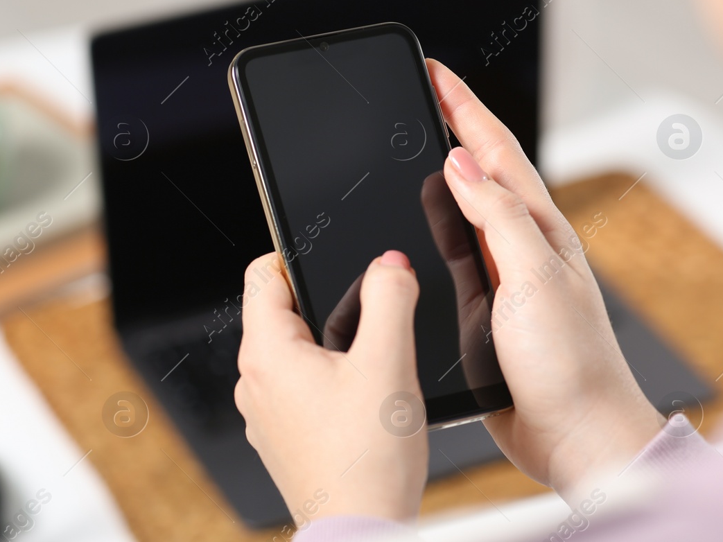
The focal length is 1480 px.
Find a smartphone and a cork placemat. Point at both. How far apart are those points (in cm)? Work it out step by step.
Smartphone: at (369, 199), depth ≈ 59.2 cm
Cork placemat: at (202, 512), depth ≈ 78.3 cm
Offset in the image plane ≈ 17.3 cm
Depth offset = 78.3 − 59.2 = 19.1 cm
Distance = √(offset in the image plane² + depth offset²) = √(17.3² + 19.1²) = 25.8 cm
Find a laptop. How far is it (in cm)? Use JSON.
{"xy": [215, 187], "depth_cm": 83.1}
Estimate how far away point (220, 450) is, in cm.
80.6
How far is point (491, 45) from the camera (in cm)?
86.0
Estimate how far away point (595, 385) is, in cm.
61.2
